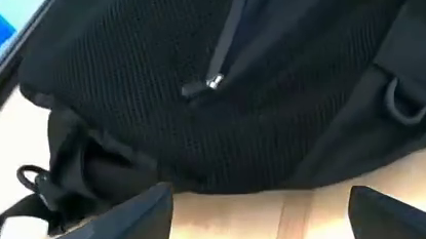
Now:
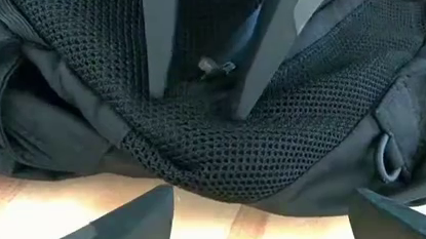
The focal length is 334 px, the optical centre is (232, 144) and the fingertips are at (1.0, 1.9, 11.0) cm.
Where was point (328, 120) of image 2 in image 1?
[325, 90]
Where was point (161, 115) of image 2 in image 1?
[176, 142]
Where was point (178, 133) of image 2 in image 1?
[190, 153]
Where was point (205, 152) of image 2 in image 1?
[215, 160]
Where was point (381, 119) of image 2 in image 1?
[384, 65]
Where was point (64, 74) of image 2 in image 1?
[108, 138]
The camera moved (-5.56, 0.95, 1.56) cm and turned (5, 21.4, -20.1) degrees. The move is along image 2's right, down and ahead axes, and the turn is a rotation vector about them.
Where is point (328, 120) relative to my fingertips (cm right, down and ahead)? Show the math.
In image 1: (325, 90)
Lens distortion: small
With the camera's turn undone = (325, 90) rotated by (-5, -21.4, 20.1) degrees = (207, 133)
Parallax in x = 207 - 328 = -121 px
Pixels from centre = 207 - 232 = -25 px
Depth = (focal length × move right - pixels from centre × move ahead) / parallax = (334 × (-5.56) - (-25) × 1.56) / (-121) = (-1857.04 - (-39)) / (-121) = -1818.04 / (-121) = 15.0 cm
Right of the camera = (x - centre x) × depth / focal length = (328 - 232) × 15.0 / 334 = 4.3 cm
Down from the camera = (y - centre y) × depth / focal length = (120 - 144) × 15.0 / 334 = -1.1 cm
From the fingertips = (right, down, depth) - fingertips = (4.3, -1.1, 15.0) - (1.0, 1.9, 11.0) = (3.3, -3.0, 4.0) cm
Would the fingertips close on that exact spot? no
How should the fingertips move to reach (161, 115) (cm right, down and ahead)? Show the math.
In image 1: (176, 142)
Lens distortion: small
With the camera's turn undone = (176, 142) rotated by (-5, -21.4, 20.1) degrees = (34, 127)
Parallax in x = 34 - 161 = -127 px
Pixels from centre = 34 - 232 = -198 px
Depth = (focal length × move right - pixels from centre × move ahead) / parallax = (334 × (-5.56) - (-198) × 1.56) / (-127) = (-1857.04 - (-308.88)) / (-127) = -1548.16 / (-127) = 12.2 cm
Right of the camera = (x - centre x) × depth / focal length = (161 - 232) × 12.2 / 334 = -2.6 cm
Down from the camera = (y - centre y) × depth / focal length = (115 - 144) × 12.2 / 334 = -1.1 cm
From the fingertips = (right, down, depth) - fingertips = (-2.6, -1.1, 12.2) - (1.0, 1.9, 11.0) = (-3.6, -3.0, 1.2) cm
Would the fingertips close on that exact spot? no
